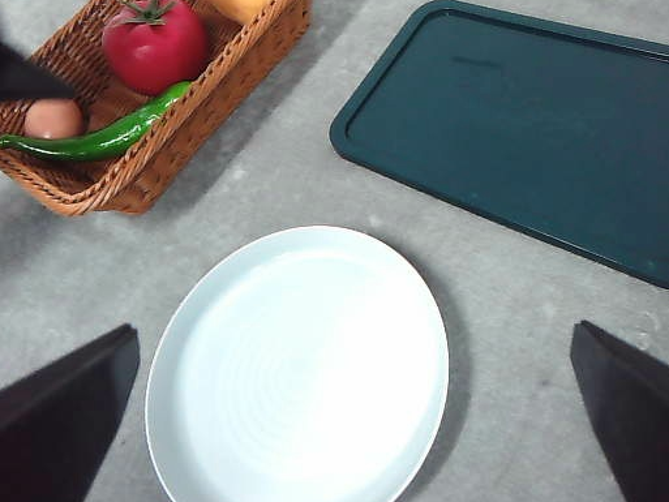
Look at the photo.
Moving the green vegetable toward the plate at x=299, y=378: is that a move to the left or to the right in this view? Right.
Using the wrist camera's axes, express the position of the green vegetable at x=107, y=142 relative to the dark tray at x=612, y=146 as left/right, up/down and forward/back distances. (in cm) Left by 35.4 cm; up by 1.1 cm; forward by 9.1 cm.
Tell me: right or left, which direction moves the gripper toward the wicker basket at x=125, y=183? Left.
